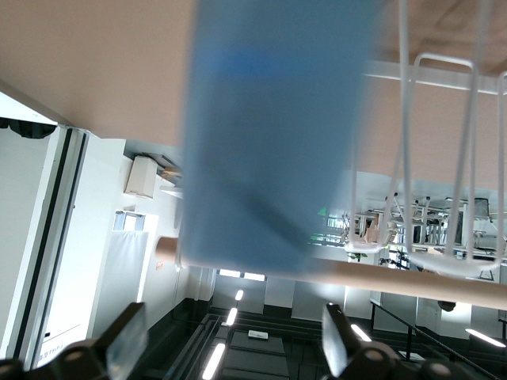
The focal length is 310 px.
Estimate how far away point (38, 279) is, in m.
0.588
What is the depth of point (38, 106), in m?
0.484
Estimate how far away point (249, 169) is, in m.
0.127
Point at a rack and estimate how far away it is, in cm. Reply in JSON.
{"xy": [444, 159], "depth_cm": 45.8}
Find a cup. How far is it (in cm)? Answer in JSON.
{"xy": [269, 134], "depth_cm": 12.6}
